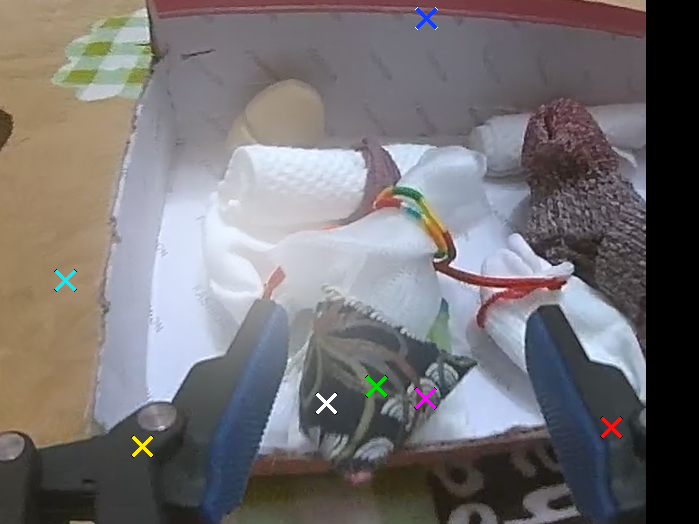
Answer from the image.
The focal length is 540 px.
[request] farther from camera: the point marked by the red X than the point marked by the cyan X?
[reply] No
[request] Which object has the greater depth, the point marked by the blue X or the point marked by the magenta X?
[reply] The point marked by the blue X
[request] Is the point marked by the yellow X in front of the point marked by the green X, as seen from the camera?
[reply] Yes
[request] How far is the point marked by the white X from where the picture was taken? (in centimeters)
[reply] 12.7cm
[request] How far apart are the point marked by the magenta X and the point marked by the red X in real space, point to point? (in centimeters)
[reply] 6.2cm
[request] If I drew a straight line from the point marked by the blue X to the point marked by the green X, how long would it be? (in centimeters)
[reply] 15.8cm
